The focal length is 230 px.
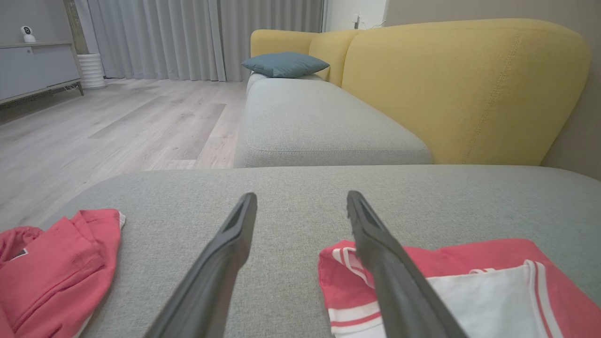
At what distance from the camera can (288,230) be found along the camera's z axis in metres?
0.267

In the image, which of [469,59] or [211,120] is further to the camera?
[211,120]

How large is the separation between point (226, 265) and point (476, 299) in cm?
17.3

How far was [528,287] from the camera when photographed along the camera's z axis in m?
0.159

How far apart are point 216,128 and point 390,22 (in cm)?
140.6

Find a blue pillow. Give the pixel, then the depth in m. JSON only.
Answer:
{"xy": [284, 63], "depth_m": 1.552}

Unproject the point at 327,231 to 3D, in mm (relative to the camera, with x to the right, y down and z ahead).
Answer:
(31, 61, 268)

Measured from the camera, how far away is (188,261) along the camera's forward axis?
0.740 feet

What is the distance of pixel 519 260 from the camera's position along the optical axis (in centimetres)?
20.2

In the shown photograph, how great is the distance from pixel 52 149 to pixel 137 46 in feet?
8.457

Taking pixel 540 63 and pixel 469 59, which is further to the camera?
pixel 469 59

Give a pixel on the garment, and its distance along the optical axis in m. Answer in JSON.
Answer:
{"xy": [469, 255], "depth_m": 0.217}

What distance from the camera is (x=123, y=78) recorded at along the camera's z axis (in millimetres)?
3139

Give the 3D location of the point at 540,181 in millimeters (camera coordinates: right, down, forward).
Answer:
(466, 4, 424)

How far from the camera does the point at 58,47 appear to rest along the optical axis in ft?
6.318

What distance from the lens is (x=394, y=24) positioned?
147.2 centimetres

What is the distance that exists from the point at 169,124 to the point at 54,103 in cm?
133.9

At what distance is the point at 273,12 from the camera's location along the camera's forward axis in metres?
3.078

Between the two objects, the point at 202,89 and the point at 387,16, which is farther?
the point at 202,89
